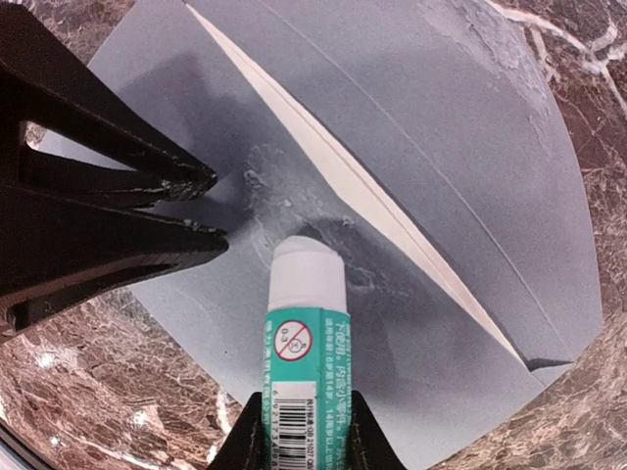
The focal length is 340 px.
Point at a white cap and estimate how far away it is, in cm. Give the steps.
Location: (308, 269)
Endpoints: (271, 273), (344, 274)
Apparent size = √((344 − 271)² + (274 − 273)²) = 73 px
Real size ≈ 2.0 cm
Depth = focal length × real size ÷ apparent size = 340 × 2.0 ÷ 73 = 9.3 cm
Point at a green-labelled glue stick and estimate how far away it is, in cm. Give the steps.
Location: (308, 322)
Endpoints: (265, 352), (350, 352)
Apparent size = 350 − 265 = 85 px
Real size ≈ 2.1 cm
Depth = focal length × real size ÷ apparent size = 340 × 2.1 ÷ 85 = 8.4 cm
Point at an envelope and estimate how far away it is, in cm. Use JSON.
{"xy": [388, 131], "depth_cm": 9.7}
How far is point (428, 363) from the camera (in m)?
0.107
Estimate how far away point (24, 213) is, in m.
0.040
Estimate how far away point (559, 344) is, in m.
0.099
